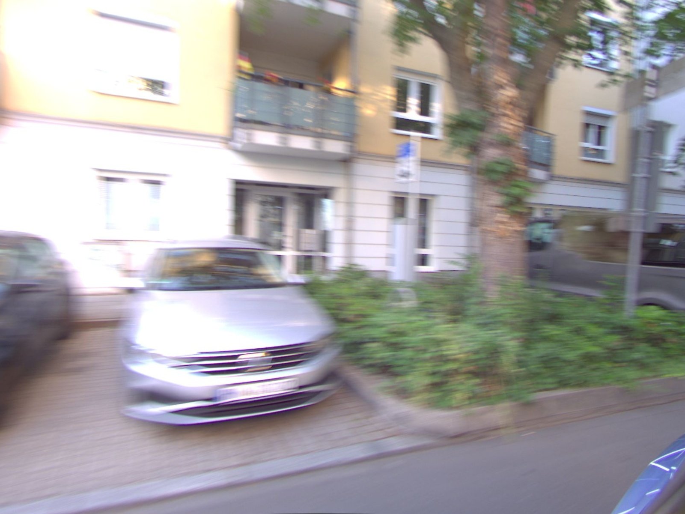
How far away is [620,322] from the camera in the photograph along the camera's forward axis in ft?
16.0

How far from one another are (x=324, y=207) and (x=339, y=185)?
1.49 m

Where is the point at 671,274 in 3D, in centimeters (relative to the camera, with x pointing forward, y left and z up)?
(599, -445, -23)

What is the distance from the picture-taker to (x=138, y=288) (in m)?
4.16

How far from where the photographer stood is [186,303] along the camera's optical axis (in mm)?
3628

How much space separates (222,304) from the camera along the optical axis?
12.2 ft

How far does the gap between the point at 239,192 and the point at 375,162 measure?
4.14 metres

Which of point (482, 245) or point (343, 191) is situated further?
point (343, 191)

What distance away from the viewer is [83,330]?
5.94 metres

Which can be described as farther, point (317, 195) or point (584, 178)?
point (584, 178)

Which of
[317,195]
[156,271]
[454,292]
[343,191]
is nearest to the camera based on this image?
[156,271]

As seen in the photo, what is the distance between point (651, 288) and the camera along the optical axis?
6.16 metres

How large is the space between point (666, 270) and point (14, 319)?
760cm

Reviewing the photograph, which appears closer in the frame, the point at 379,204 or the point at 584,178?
the point at 379,204

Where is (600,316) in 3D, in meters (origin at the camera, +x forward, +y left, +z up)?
(4.95, -2.91, -0.64)

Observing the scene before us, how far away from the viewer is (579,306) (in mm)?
5715

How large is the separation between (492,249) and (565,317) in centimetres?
181

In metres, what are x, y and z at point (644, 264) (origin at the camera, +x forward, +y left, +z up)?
(6.27, -4.29, -0.11)

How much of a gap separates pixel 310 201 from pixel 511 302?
8602 mm

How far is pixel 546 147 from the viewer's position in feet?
40.6

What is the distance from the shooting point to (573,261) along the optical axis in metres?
7.26

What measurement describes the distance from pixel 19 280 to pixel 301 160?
678 centimetres

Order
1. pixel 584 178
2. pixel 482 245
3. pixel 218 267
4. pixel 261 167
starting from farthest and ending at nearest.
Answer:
1. pixel 584 178
2. pixel 261 167
3. pixel 218 267
4. pixel 482 245
